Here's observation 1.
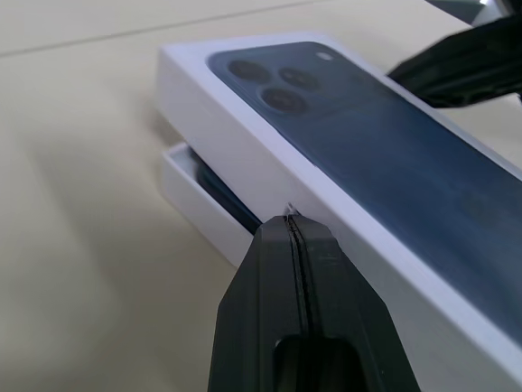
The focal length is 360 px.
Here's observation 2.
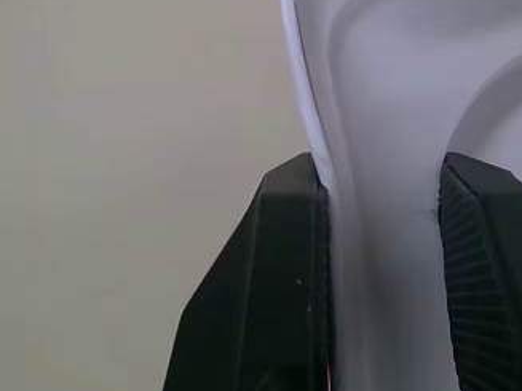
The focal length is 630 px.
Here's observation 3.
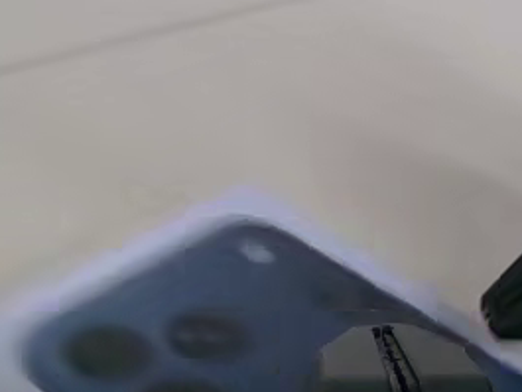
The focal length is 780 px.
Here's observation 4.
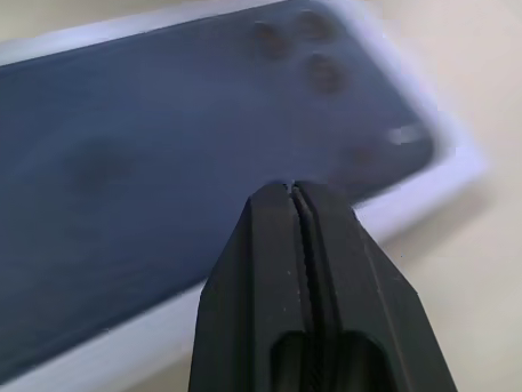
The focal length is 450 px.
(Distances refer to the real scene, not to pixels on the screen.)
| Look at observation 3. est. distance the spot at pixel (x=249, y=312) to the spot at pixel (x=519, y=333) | 0.060 m |
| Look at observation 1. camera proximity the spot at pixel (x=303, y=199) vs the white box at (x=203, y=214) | The spot at pixel (x=303, y=199) |
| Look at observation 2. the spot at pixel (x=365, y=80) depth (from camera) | 0.097 m |
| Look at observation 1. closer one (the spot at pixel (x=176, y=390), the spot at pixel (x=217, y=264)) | The spot at pixel (x=176, y=390) |
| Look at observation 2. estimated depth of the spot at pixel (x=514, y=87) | 0.102 m |
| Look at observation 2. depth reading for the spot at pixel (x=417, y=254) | 0.092 m |
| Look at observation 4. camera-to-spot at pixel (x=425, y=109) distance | 0.154 m |
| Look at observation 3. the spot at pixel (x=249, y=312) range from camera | 0.145 m |
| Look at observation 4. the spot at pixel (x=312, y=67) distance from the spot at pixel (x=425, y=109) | 0.046 m |
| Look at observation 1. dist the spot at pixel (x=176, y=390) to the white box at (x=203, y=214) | 0.053 m |
